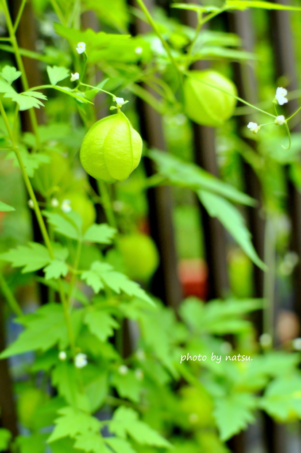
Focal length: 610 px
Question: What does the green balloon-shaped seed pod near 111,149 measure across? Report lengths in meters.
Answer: roughly 0.028 meters

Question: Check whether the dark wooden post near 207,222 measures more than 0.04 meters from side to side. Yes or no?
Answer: no

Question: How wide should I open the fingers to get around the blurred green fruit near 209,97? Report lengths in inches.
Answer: That'd be about 1.1 inches.

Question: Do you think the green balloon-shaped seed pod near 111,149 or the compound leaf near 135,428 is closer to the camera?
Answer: It's the green balloon-shaped seed pod.

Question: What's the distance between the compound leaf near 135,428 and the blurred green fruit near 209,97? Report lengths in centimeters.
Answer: Close to 17.3 centimeters.

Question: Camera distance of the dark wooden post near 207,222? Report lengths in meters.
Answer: That's 0.450 meters.

